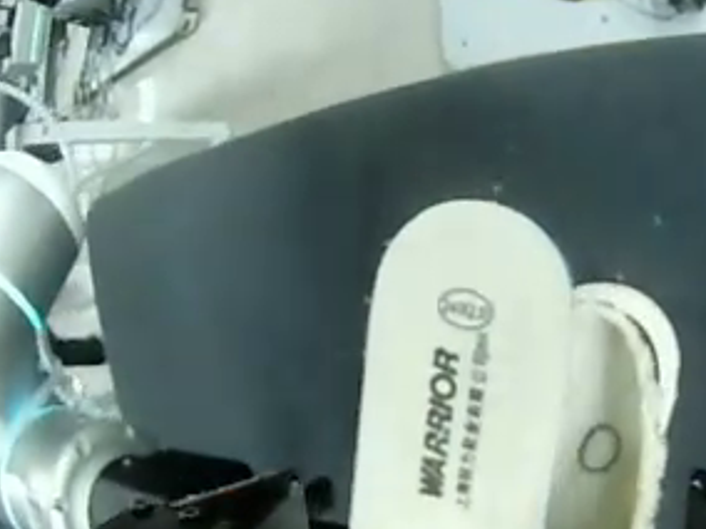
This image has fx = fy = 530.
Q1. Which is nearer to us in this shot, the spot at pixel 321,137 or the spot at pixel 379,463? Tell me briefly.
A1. Should be the spot at pixel 379,463.

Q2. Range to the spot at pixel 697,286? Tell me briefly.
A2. About 0.213 m.

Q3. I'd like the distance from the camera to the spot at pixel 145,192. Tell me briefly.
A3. 0.510 m, roughly.

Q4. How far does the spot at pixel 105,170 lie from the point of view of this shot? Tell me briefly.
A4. It's 1.777 m away.

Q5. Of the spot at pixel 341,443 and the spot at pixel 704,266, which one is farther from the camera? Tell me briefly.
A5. The spot at pixel 341,443 is deeper.

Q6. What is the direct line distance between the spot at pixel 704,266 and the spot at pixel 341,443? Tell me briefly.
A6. roughly 0.279 m

